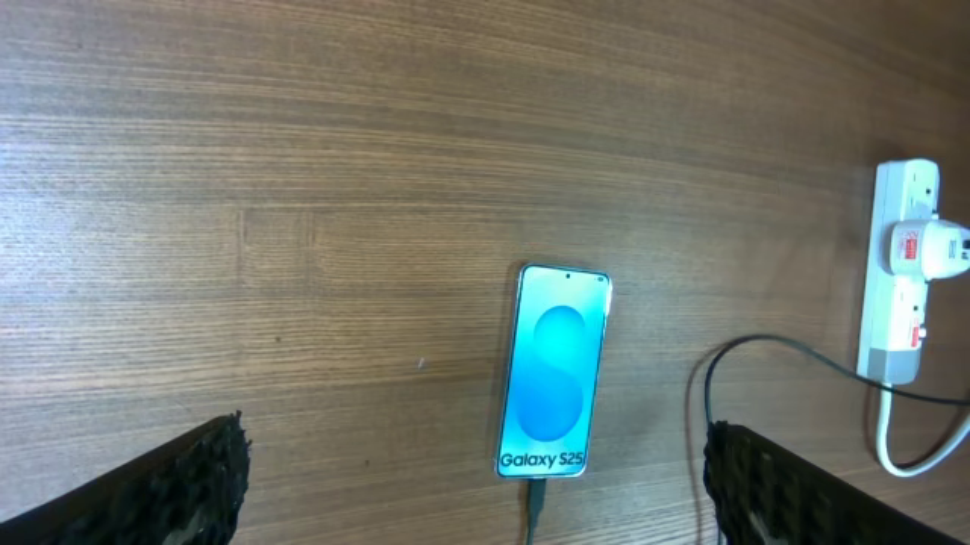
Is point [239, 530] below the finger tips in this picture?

Yes.

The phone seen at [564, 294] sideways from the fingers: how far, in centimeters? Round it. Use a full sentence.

The left/right displacement of the phone seen at [564, 294] relative to the tool tip is 5 centimeters to the right.

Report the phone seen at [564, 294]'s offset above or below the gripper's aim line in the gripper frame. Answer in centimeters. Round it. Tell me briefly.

Move 9 centimeters down.

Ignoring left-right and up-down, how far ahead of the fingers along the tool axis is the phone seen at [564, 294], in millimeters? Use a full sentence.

Along the tool axis, the phone seen at [564, 294] sits beyond the tool tip by 225 millimeters.

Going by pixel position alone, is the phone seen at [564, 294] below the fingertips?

No.

